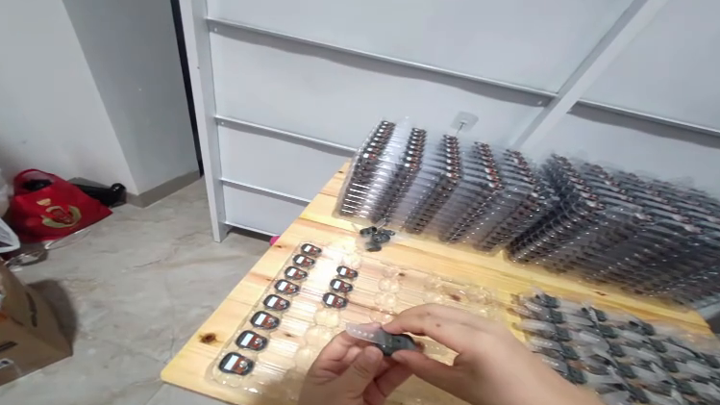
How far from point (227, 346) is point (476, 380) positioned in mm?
270

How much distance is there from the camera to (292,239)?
51.4 centimetres

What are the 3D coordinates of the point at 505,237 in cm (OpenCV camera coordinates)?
(27.0, 9.1, 59.4)

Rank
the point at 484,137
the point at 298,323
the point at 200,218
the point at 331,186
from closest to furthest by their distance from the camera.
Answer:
the point at 298,323 < the point at 331,186 < the point at 484,137 < the point at 200,218

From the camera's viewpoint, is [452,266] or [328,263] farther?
[452,266]

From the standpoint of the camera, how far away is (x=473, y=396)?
0.576 ft

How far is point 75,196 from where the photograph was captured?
122.8 cm

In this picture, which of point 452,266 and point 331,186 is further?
point 331,186

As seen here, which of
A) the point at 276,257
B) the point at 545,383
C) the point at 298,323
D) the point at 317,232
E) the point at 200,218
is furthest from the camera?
the point at 200,218

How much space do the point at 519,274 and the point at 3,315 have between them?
1.13m

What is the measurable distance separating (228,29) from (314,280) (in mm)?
875

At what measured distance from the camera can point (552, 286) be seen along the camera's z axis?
581 mm

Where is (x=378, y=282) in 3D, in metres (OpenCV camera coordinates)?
(0.029, 0.166, 0.467)

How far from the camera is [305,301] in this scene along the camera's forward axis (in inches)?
15.42

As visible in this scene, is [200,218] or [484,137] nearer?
[484,137]

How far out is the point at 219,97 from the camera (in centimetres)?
95.5

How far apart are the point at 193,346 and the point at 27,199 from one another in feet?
4.54

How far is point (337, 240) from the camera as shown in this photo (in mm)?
537

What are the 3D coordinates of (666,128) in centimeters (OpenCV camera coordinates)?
(66.1, -20.2, 77.8)

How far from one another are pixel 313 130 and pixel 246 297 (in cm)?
76.9

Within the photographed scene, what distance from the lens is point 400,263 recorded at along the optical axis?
52.2 centimetres

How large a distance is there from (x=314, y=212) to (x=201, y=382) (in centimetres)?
41.8

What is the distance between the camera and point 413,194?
0.56 m
